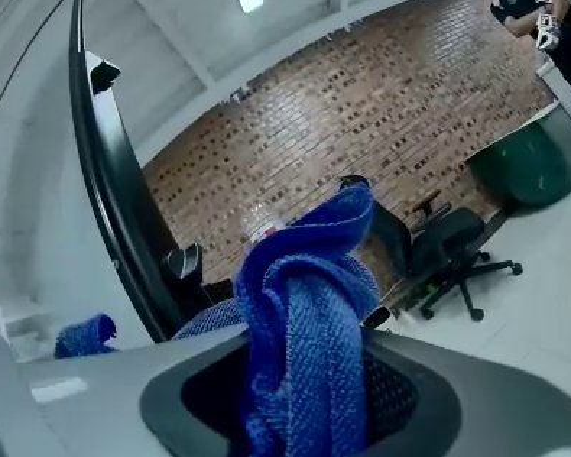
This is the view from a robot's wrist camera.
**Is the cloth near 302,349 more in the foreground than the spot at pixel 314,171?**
yes

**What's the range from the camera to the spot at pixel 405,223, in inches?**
60.1

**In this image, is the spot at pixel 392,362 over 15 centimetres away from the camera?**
no

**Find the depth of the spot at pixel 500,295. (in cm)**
84.5

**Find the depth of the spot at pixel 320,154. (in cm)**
166.0

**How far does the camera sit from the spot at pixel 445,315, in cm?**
108.4

